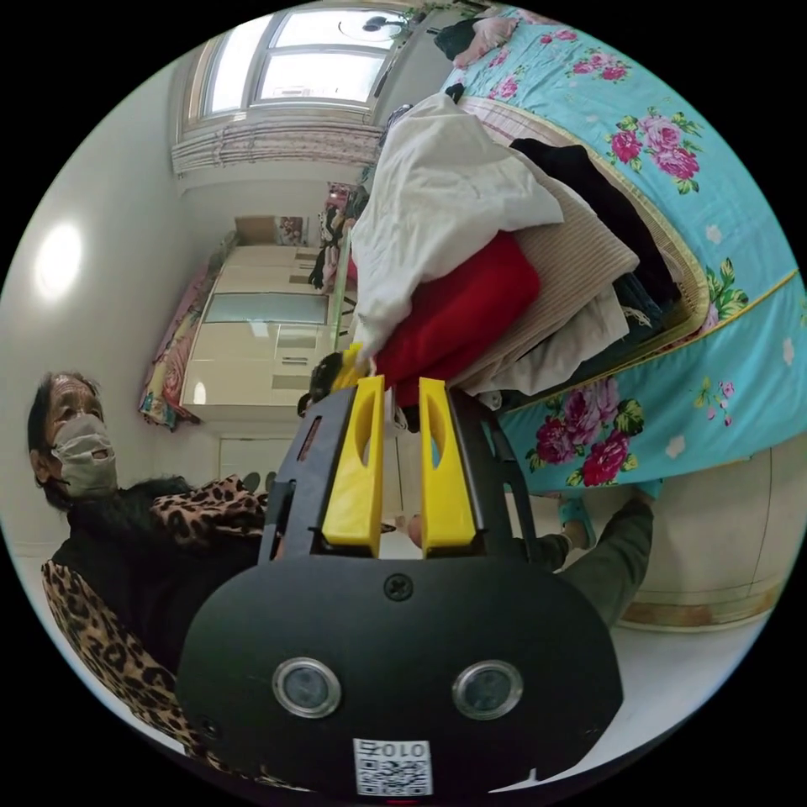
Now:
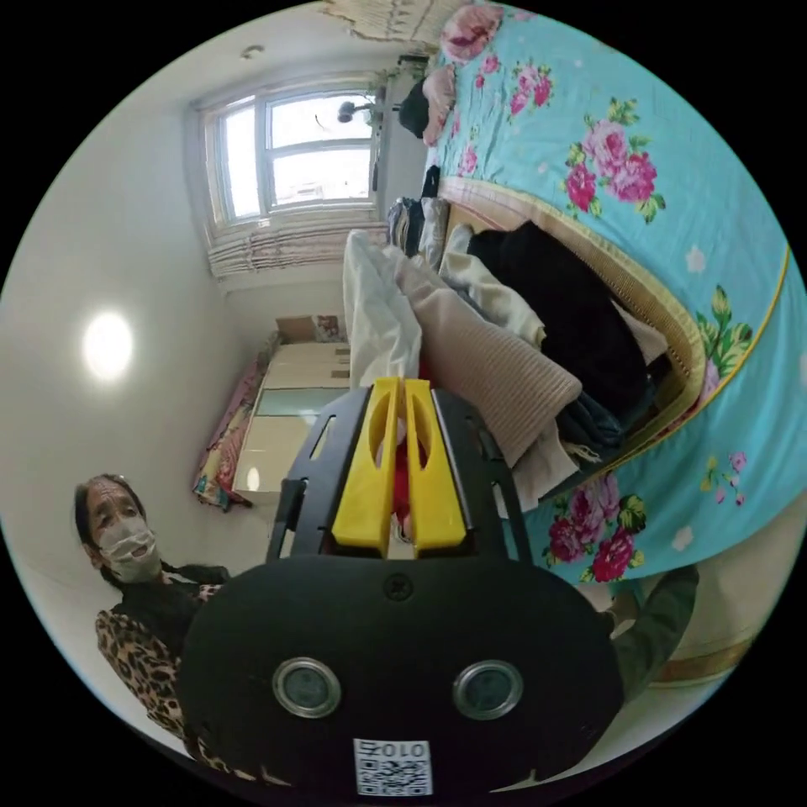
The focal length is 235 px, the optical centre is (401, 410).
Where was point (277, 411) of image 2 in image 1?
[227, 317]
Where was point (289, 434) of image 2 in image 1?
[239, 342]
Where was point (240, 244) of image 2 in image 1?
[211, 137]
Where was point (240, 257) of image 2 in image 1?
[208, 151]
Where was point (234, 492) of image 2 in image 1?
[182, 407]
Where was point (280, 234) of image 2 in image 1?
[258, 127]
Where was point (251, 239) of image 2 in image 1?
[225, 131]
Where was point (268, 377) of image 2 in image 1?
[219, 281]
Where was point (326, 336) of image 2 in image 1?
[287, 239]
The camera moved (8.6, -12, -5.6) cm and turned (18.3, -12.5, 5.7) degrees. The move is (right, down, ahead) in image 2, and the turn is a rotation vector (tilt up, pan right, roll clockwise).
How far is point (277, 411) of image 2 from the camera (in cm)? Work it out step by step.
Same point in image 1: (227, 317)
Lens distortion: too large to triangulate
Depth by eye ≈ 297.9 cm
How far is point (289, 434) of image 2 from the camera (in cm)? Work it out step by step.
Same point in image 1: (239, 342)
Lens distortion: too large to triangulate
Depth by eye ≈ 279.7 cm
